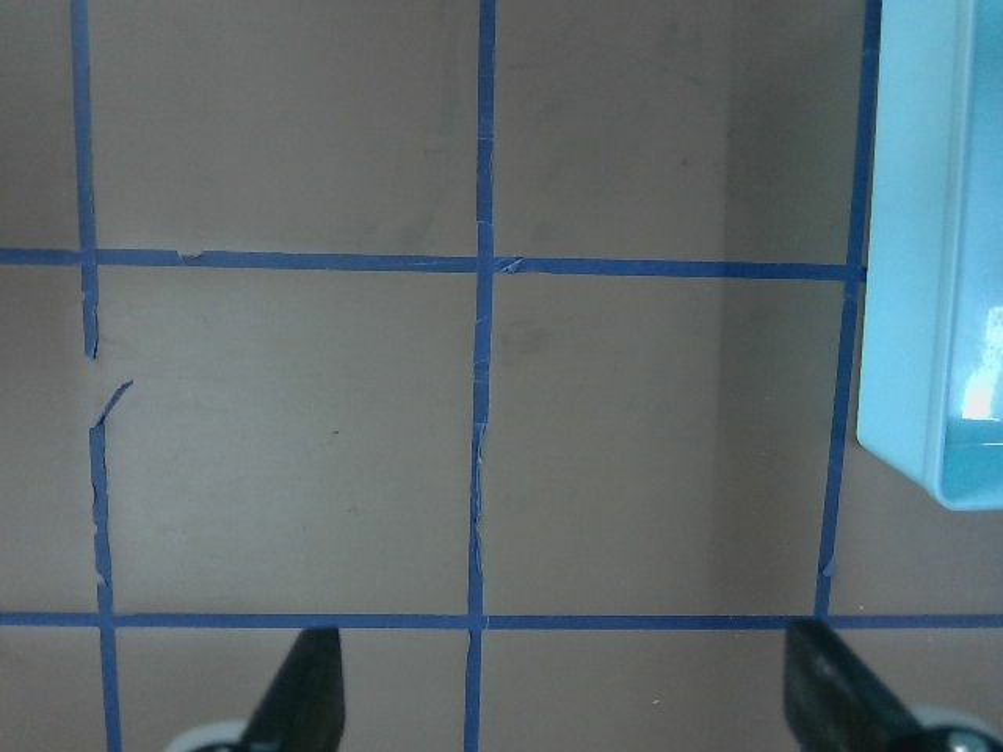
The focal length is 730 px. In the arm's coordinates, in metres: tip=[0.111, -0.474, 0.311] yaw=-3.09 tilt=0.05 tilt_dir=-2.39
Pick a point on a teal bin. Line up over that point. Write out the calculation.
Teal bin: pixel (931, 368)
Spot straight below the gripper: (505, 427)
Gap right in the image ≈ 0.232 m
Gap up in the image ≈ 0.037 m
Image right, in the arm's axes = (cos(yaw), sin(yaw)) = (cos(-3.09), sin(-3.09)) = (-0.999, -0.052)
Image up, in the arm's axes = (-sin(yaw), cos(yaw)) = (0.052, -0.999)
Move = gap right × image right + gap up × image up = 0.232 × (-0.999, -0.052) + 0.037 × (0.052, -0.999) = (-0.230, -0.049) m
Target = tip + move = (0.111, -0.474) + (-0.230, -0.049) = (-0.119, -0.523) m
Distance to move = √((-0.230)² + (-0.049)²) = 0.235 m
Lined up to begin with (within 0.02 m)? 0.235 ≥ 0.02, so no
